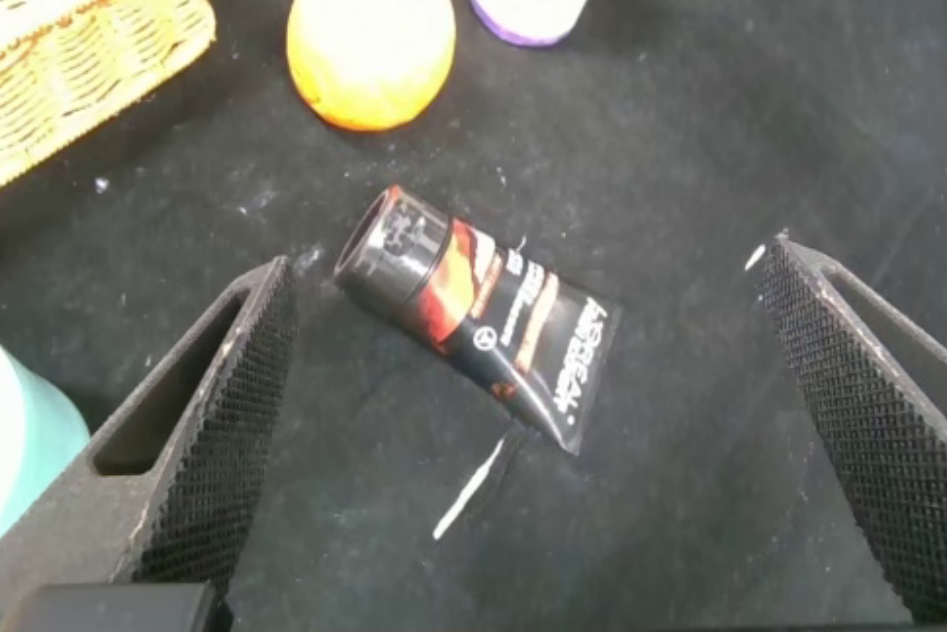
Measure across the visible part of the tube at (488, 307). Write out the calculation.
Real size ~ 5.4 cm
Edges: (452, 362), (522, 256)
Size in the image = sqrt((522 - 452)**2 + (362 - 256)**2) = 127 px
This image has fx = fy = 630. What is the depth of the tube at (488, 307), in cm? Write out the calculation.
Depth = focal length * real size / size in the image = 630 * 5.4 / 127 = 26.8 cm
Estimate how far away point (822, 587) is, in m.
0.291
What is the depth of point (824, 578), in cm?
29.3
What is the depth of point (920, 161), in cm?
41.8
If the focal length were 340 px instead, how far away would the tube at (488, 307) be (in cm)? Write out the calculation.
Depth = focal length * real size / size in the image = 340 * 5.4 / 127 = 14.5 cm
